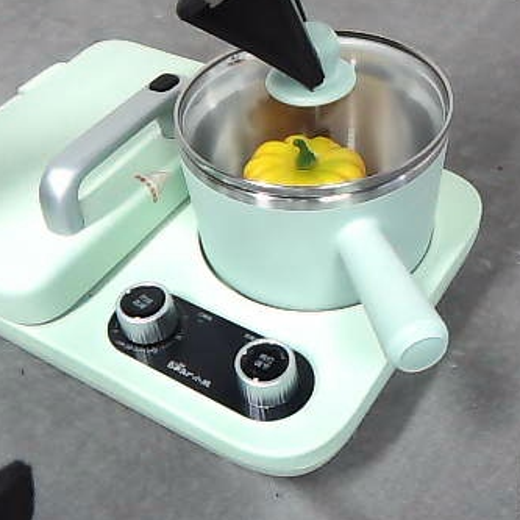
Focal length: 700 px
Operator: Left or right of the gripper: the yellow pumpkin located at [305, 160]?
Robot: Right
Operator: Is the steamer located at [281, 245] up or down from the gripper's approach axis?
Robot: Down
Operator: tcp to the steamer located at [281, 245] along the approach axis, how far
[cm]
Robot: ~26.4cm
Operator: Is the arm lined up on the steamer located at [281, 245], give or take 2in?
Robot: Yes
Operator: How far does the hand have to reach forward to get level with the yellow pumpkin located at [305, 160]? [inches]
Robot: ~12.8in
